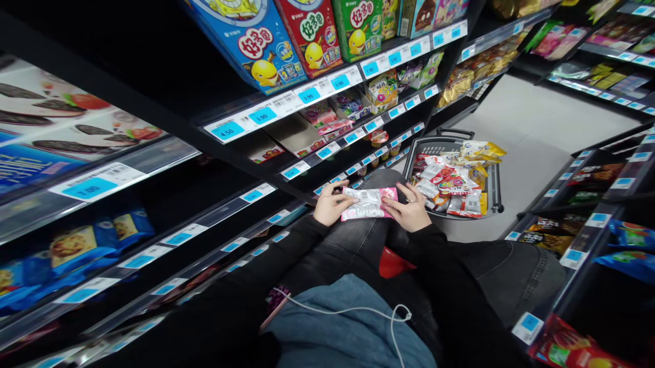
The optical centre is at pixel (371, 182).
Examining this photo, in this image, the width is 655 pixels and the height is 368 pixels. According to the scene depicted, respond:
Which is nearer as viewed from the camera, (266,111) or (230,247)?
(266,111)

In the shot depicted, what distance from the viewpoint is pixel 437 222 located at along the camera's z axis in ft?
3.13

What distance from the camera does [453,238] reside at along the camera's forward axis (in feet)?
3.08

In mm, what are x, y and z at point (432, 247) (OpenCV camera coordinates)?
(120, 169, 324)

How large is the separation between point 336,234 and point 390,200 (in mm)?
154

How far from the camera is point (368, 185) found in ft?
1.42

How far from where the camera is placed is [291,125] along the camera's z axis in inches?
21.96

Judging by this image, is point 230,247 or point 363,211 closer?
point 363,211

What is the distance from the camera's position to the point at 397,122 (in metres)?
0.83

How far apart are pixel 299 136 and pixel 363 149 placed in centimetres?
30.4

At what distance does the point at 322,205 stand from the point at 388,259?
28.0 cm

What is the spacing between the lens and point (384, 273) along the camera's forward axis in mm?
400

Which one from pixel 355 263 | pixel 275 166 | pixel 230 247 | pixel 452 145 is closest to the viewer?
pixel 355 263

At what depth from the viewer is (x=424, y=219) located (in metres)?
0.35

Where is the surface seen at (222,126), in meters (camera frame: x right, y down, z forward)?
(-0.250, -0.124, 0.275)

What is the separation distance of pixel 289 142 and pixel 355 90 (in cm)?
29.8

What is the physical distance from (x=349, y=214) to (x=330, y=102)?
0.44 meters

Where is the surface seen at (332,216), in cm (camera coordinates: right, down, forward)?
(-7.9, 9.1, 33.5)

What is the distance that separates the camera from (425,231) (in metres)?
0.35

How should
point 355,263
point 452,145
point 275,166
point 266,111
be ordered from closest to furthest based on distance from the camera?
point 266,111, point 355,263, point 275,166, point 452,145

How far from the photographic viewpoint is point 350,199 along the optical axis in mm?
358

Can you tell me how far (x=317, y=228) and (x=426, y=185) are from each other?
18.09 inches
